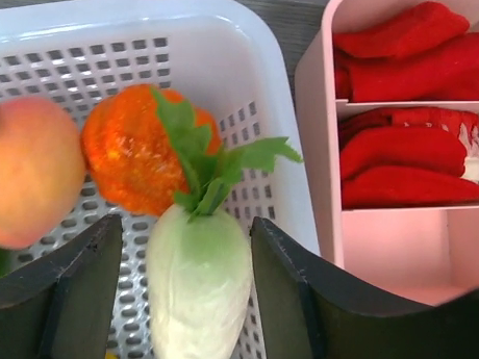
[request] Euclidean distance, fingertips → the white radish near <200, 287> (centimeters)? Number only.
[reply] 5.8
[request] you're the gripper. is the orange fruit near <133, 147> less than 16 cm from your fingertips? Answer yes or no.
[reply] Yes.
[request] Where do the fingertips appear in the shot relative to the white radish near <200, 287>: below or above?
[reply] Above.
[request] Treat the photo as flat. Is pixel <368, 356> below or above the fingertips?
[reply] Below.
